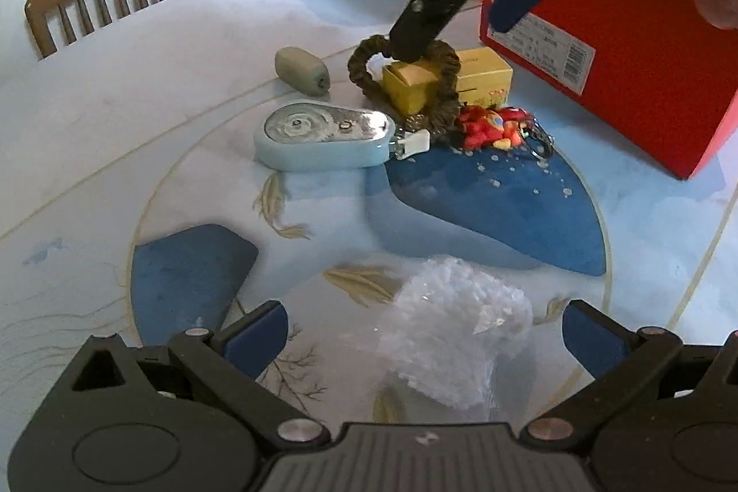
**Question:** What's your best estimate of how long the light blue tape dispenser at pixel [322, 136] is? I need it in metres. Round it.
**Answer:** 0.10 metres.

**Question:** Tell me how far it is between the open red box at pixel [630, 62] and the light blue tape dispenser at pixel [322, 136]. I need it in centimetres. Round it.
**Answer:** 19 centimetres.

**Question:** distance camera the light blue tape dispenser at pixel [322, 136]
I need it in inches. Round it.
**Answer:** 8 inches.

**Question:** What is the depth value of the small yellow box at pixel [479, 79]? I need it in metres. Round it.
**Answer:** 0.25 metres.

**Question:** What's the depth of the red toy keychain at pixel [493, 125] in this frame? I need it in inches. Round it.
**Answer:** 9 inches.

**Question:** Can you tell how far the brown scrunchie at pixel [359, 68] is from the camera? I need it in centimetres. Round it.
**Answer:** 25 centimetres.

